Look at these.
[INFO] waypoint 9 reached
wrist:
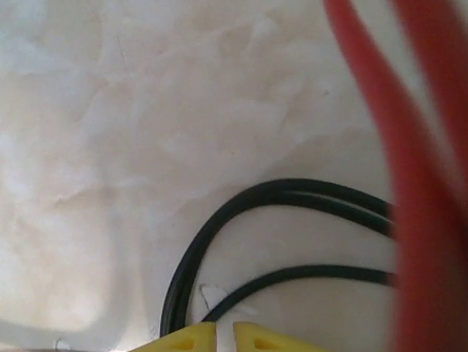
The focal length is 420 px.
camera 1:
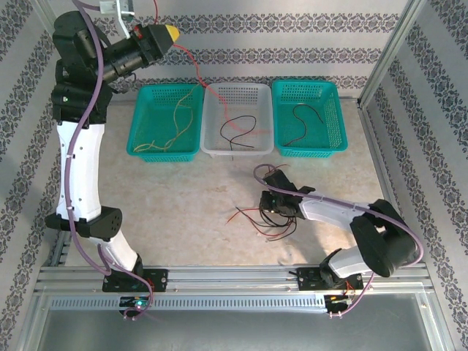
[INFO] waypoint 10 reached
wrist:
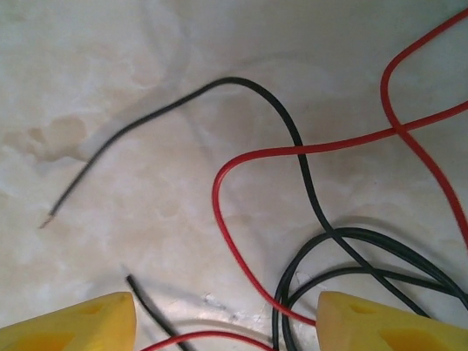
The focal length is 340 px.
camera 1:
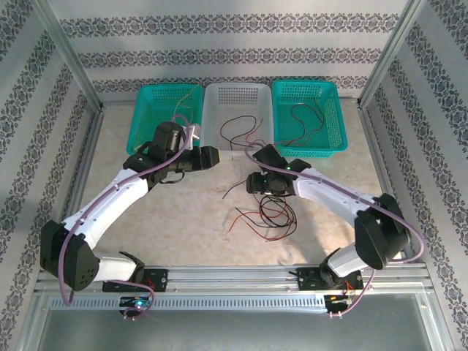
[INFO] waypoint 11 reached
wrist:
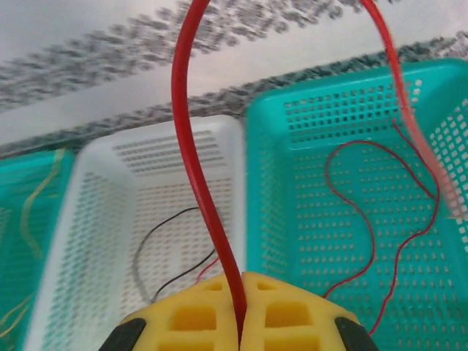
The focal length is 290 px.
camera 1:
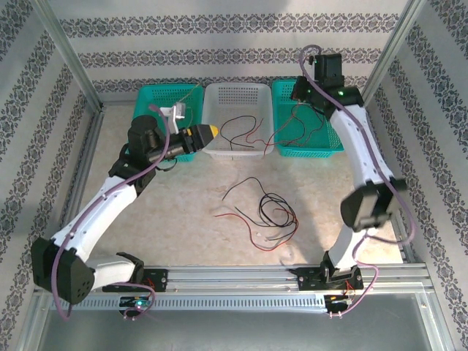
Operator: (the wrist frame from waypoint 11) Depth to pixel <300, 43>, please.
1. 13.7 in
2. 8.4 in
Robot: 1
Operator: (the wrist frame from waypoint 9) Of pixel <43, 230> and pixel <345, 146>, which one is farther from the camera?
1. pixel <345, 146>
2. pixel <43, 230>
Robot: 2
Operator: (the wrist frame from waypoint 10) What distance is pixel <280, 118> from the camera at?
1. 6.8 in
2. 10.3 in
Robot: 1
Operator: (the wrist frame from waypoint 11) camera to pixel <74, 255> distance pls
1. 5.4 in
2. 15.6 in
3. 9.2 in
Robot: 2
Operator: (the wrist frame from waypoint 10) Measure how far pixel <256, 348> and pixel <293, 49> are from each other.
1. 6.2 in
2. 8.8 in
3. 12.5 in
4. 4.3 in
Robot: 1
